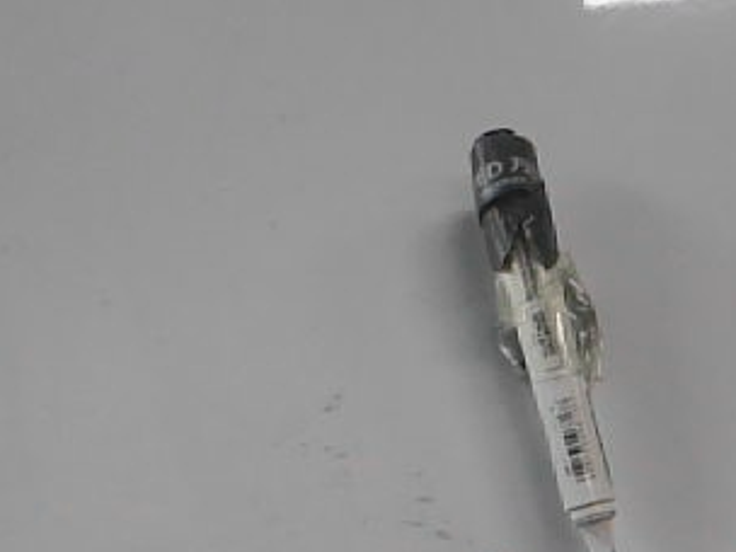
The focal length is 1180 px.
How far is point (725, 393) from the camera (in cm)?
35.0
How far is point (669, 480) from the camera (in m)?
0.345
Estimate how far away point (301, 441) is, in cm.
35.1
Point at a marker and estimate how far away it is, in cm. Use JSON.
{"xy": [548, 325], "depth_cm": 31.8}
